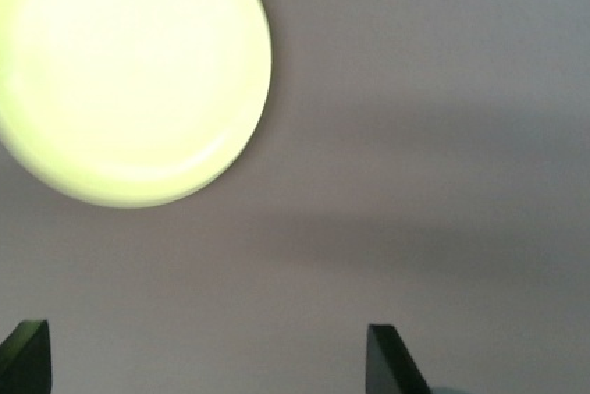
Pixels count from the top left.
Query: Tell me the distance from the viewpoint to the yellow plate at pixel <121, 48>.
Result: 346mm
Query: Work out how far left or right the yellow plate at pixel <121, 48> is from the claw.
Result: 70mm to the left
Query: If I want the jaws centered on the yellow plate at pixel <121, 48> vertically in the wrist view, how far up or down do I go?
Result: 98mm up
